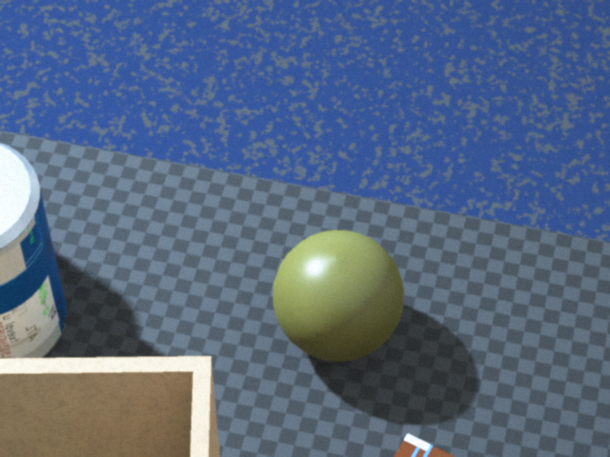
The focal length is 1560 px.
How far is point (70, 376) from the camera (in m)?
0.606
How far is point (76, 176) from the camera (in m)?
0.879
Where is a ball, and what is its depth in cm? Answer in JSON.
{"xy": [338, 295], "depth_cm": 75.7}
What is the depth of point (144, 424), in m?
0.636
